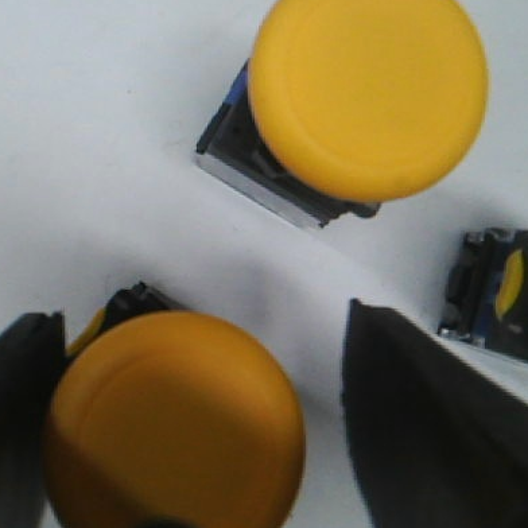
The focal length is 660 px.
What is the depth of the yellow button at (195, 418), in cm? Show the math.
Physical span ~ 3.7 cm
Opposite edges: (47, 418), (302, 418)
Span in the image = 302 - 47 = 255 px
Depth = focal length * physical span / span in the image = 660 * 3.7 / 255 = 9.6 cm
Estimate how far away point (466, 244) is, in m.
0.179
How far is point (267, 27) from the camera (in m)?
0.103
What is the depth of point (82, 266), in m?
0.170
